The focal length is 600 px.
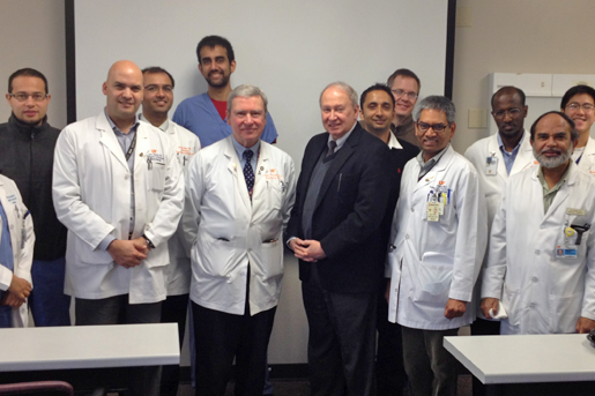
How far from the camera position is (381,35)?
152 inches

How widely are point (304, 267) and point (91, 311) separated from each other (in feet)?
3.27

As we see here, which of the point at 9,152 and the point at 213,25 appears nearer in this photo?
the point at 9,152

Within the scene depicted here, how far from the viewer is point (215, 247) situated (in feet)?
9.24

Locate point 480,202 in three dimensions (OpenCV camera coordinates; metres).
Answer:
(0.84, 0.02, 2.71)

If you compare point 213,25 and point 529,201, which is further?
point 213,25

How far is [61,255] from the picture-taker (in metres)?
2.99

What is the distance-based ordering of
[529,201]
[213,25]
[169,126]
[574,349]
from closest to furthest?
1. [574,349]
2. [529,201]
3. [169,126]
4. [213,25]

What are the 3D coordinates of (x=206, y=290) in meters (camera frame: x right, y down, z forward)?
(-0.42, 0.43, 2.82)

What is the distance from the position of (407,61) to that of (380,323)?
5.60 feet

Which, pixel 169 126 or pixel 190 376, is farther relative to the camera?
pixel 190 376

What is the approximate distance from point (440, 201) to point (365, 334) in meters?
0.73

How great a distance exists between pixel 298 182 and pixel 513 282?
112cm

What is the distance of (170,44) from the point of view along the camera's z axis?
374cm

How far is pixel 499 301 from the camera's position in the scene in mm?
2690

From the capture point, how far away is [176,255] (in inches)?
121

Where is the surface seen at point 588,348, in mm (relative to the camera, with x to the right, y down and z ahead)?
(975, 503, 1955)

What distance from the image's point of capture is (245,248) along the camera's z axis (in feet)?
9.24

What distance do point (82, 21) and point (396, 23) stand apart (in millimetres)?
1931

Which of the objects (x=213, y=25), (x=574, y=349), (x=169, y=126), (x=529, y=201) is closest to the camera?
(x=574, y=349)

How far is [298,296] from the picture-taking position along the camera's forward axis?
155 inches

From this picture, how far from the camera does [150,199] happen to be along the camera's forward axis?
9.22ft

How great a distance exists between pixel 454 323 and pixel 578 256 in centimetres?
62
